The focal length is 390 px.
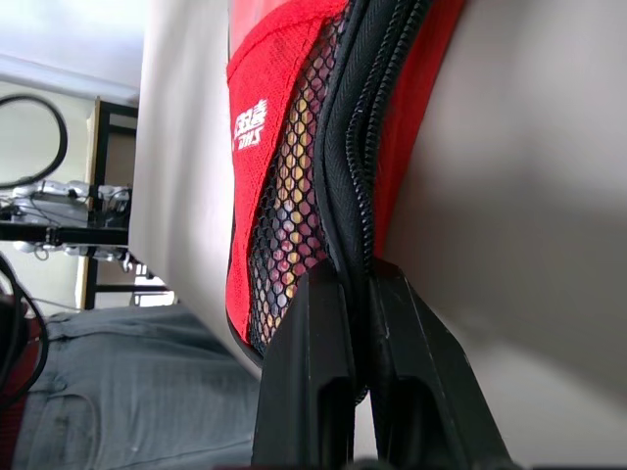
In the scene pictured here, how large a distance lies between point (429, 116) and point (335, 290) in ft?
0.210

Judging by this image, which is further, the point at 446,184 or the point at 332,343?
the point at 446,184

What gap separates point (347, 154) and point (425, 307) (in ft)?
0.124

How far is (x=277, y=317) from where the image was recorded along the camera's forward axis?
106 mm

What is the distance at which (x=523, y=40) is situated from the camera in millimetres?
86

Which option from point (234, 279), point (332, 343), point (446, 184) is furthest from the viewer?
point (234, 279)

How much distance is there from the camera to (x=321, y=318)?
0.069 metres

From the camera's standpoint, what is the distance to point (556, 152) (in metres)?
0.080

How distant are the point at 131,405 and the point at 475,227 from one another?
52.4 cm

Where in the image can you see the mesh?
(294,158)

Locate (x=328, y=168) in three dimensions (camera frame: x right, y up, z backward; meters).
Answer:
(0.005, 0.015, -0.090)

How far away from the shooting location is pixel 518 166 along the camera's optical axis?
86mm

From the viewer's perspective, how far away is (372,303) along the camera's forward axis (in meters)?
0.074

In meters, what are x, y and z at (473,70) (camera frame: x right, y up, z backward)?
(0.042, 0.041, -0.096)

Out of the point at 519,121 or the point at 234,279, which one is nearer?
the point at 519,121

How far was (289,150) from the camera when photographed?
110 millimetres

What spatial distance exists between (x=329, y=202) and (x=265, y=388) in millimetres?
43

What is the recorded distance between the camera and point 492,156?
0.299ft
